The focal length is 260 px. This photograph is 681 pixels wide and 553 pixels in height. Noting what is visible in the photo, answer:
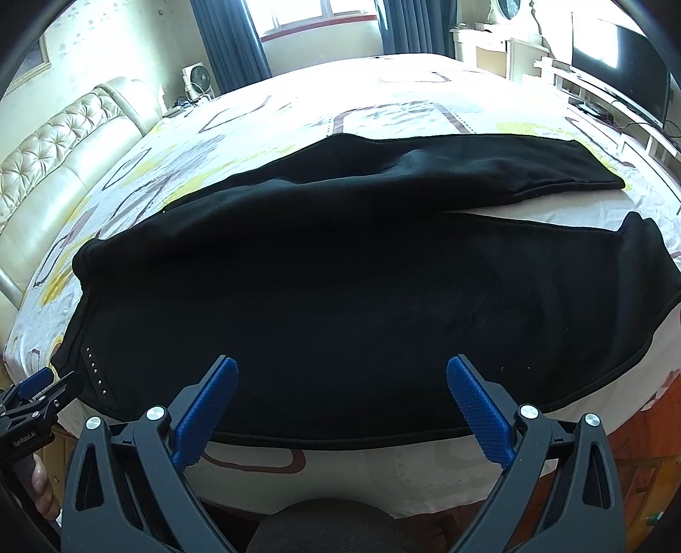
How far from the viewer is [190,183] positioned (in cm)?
35.3

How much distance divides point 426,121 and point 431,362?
1.197 ft

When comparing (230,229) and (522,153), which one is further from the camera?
(522,153)

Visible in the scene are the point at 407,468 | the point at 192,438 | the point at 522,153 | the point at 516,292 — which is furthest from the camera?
the point at 522,153

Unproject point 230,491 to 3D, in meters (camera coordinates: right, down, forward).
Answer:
(-0.081, 0.149, 0.132)

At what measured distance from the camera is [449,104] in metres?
0.381

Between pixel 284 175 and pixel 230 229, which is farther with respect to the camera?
pixel 284 175

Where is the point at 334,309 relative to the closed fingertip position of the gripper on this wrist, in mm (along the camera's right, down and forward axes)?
(-7, -21, 43)

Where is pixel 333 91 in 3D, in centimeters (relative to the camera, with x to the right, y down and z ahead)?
(-2.4, -49.4, 53.6)

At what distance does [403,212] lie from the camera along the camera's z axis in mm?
206

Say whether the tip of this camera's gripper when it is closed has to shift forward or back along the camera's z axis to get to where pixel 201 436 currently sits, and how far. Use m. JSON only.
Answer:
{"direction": "back", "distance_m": 0.062}

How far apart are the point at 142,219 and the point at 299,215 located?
1.062 ft

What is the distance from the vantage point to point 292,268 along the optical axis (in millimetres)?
199

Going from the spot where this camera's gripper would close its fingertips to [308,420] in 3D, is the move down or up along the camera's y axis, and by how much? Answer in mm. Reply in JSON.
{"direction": "down", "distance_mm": 39}

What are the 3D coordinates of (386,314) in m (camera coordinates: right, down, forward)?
(0.027, 0.019, 0.163)

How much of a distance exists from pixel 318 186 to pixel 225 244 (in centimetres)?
9.9

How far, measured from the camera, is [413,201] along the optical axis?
20.2 centimetres

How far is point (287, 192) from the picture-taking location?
205mm

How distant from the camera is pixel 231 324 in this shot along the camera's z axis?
0.179m

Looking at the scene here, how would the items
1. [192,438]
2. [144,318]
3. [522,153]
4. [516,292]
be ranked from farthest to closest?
1. [522,153]
2. [144,318]
3. [516,292]
4. [192,438]

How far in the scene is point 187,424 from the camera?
0.201ft

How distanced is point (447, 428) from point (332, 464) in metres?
0.072

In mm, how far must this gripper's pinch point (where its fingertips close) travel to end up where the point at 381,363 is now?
28

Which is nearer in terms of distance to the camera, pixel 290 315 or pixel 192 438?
pixel 192 438

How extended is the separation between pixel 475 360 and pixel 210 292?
0.669 ft

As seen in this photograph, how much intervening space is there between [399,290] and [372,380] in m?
0.063

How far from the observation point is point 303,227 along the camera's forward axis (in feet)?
0.691
